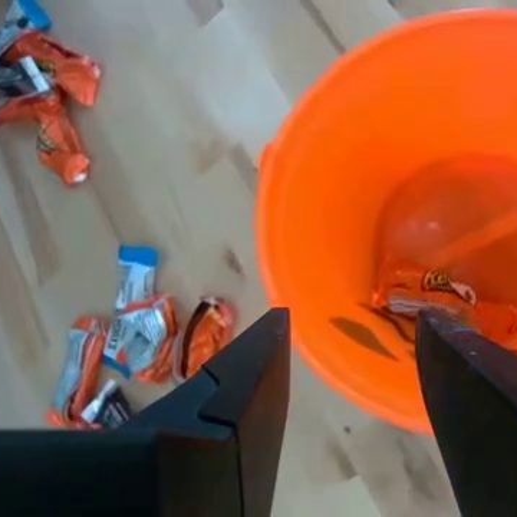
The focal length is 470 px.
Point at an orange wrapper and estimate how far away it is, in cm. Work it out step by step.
Pixel: (62, 63)
Opposite edges: (14, 42), (98, 87)
Apparent size = √((98 − 14)² + (87 − 42)²) = 95 px
Real size ≈ 8.0 cm
Depth = focal length × real size / apparent size = 470 × 8.0 / 95 = 39.6 cm
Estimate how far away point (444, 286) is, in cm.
24.4
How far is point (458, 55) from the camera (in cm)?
17.8
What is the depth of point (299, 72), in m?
0.311
